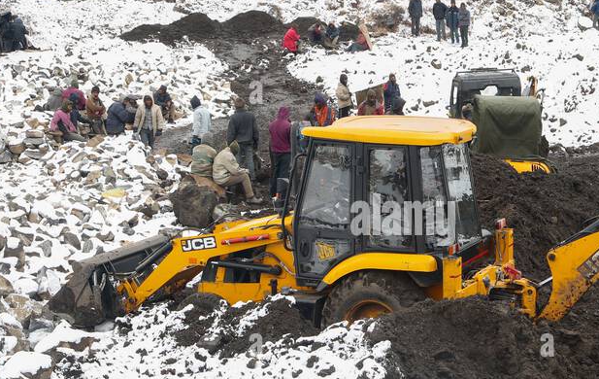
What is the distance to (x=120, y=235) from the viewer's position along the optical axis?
44.6 feet

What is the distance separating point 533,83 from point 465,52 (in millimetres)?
6515

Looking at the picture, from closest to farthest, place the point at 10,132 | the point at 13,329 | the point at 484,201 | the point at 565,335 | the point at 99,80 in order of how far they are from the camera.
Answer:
the point at 565,335
the point at 13,329
the point at 484,201
the point at 10,132
the point at 99,80

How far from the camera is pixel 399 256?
8.88 metres

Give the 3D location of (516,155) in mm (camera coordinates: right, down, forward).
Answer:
(3670, -575, 17515)

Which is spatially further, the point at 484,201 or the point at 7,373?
the point at 484,201

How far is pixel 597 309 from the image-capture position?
1033cm

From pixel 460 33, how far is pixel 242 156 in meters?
14.4

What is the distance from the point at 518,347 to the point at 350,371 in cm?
136

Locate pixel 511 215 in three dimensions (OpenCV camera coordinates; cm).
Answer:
(262, 31, 1282)

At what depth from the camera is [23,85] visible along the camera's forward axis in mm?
22619

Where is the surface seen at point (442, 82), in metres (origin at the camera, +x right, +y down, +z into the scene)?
(3.53, -2.65, 25.91)

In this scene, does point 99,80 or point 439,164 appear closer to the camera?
point 439,164

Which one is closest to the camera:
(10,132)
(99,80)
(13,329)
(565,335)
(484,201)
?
(565,335)

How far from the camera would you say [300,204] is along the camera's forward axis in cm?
940

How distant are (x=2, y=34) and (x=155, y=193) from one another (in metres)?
13.8

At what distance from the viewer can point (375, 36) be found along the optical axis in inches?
1218

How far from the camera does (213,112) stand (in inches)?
904

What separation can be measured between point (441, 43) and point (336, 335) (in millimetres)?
22710

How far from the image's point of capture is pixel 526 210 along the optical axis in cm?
1344

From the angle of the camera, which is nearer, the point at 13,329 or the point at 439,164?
the point at 439,164

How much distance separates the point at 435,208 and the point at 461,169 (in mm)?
554

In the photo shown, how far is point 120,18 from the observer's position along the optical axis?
32.8 meters
